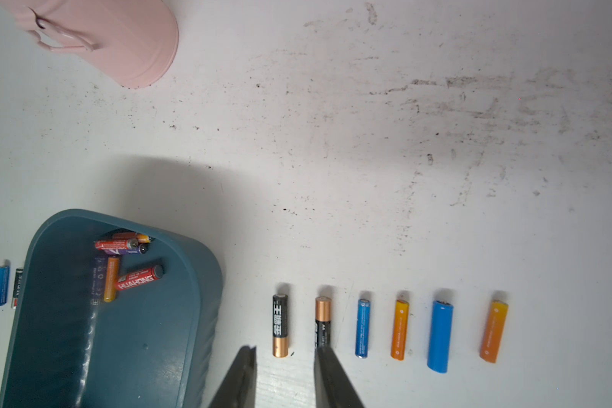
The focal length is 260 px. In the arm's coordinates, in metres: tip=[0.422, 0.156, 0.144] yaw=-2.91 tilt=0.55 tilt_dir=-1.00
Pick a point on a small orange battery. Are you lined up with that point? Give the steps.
Small orange battery: at (114, 259)
Spot straight below the gripper: (310, 283)
Error right in the picture ~ -0.199 m
Error up in the picture ~ 0.015 m
Picture right, in the arm's axes = (cos(yaw), sin(yaw)) = (cos(-2.91), sin(-2.91)) = (-0.973, -0.230)
Picture up, in the arm's axes = (-sin(yaw), cos(yaw)) = (0.230, -0.973)
Move = error right * picture right + error up * picture up = -0.199 * (-0.973, -0.230) + 0.015 * (0.230, -0.973) = (0.197, 0.031) m
Target = tip + move = (0.422, 0.156) + (0.197, 0.031) = (0.619, 0.187) m
Length of the move = sqrt(0.197**2 + 0.031**2) = 0.199 m
Lined up (within 0.02 m)? 0.199 >= 0.02, so no
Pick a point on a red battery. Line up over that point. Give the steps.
Red battery: at (147, 275)
Spot straight below the gripper: (310, 283)
Error right in the picture ~ -0.156 m
Error up in the picture ~ 0.003 m
Picture right, in the arm's axes = (cos(yaw), sin(yaw)) = (cos(-2.91), sin(-2.91)) = (-0.973, -0.230)
Picture up, in the arm's axes = (-sin(yaw), cos(yaw)) = (0.230, -0.973)
Move = error right * picture right + error up * picture up = -0.156 * (-0.973, -0.230) + 0.003 * (0.230, -0.973) = (0.152, 0.033) m
Target = tip + move = (0.422, 0.156) + (0.152, 0.033) = (0.574, 0.189) m
Length of the move = sqrt(0.152**2 + 0.033**2) = 0.156 m
Lined up before moving (within 0.02 m)? 0.156 >= 0.02, so no
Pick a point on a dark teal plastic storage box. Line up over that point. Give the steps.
Dark teal plastic storage box: at (106, 369)
Spot straight below the gripper: (310, 283)
Error right in the picture ~ -0.212 m
Error up in the picture ~ -0.093 m
Picture right, in the arm's axes = (cos(yaw), sin(yaw)) = (cos(-2.91), sin(-2.91)) = (-0.973, -0.230)
Picture up, in the arm's axes = (-sin(yaw), cos(yaw)) = (0.230, -0.973)
Move = error right * picture right + error up * picture up = -0.212 * (-0.973, -0.230) + (-0.093) * (0.230, -0.973) = (0.185, 0.139) m
Target = tip + move = (0.422, 0.156) + (0.185, 0.139) = (0.607, 0.295) m
Length of the move = sqrt(0.185**2 + 0.139**2) = 0.231 m
Lined up before moving (within 0.02 m)? 0.231 >= 0.02, so no
